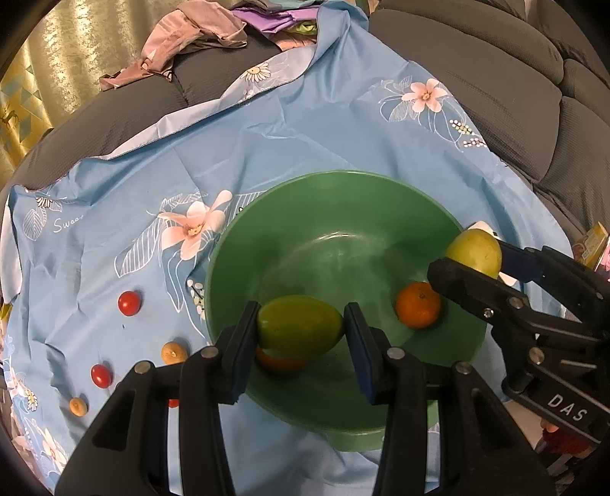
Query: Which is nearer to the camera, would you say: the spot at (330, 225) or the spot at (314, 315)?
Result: The spot at (314, 315)
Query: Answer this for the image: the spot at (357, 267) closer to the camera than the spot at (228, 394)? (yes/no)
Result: No
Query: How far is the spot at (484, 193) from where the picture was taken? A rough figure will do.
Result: Around 29 centimeters
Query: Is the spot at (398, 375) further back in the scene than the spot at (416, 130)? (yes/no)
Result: No
